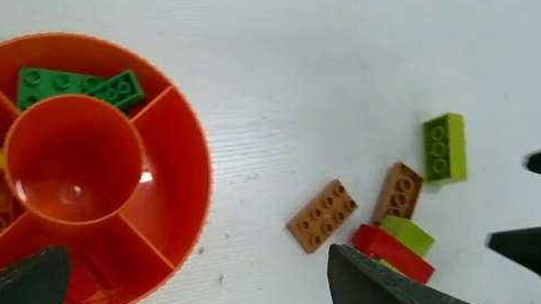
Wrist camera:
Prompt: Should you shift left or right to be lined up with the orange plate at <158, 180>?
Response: left

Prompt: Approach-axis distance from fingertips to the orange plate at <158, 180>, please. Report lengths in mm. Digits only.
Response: 130

